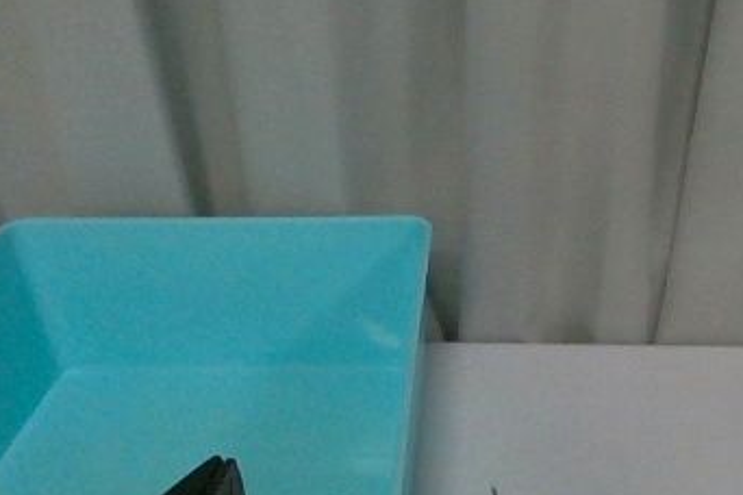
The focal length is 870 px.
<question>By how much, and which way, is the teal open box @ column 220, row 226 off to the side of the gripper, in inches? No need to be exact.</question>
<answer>left by 6</answer>
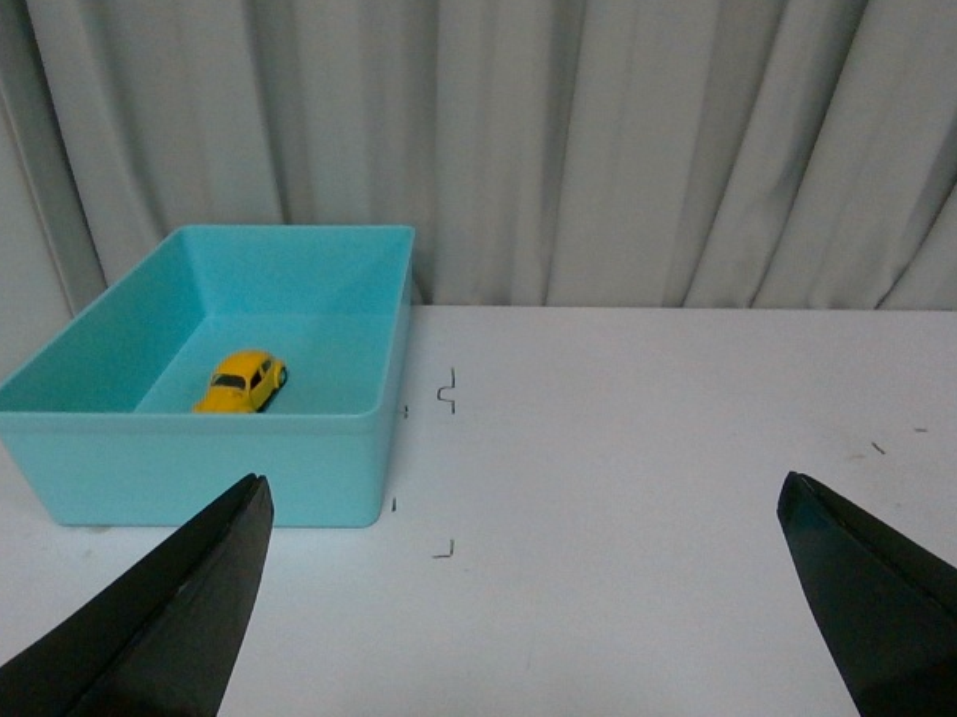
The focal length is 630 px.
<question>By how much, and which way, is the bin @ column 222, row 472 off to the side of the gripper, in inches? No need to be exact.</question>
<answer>left by 6</answer>
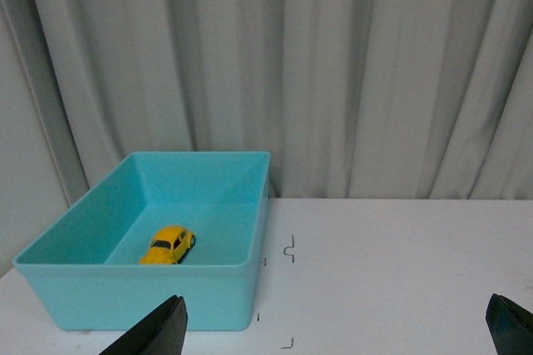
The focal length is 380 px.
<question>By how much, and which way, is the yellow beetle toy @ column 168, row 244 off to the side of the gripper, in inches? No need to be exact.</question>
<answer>left by 7</answer>
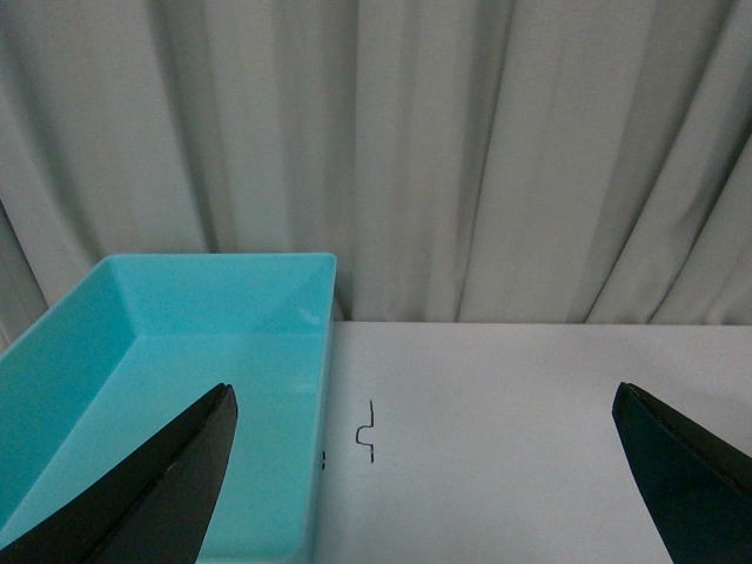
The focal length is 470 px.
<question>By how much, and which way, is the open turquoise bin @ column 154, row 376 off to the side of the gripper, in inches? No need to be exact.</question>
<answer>left by 9</answer>
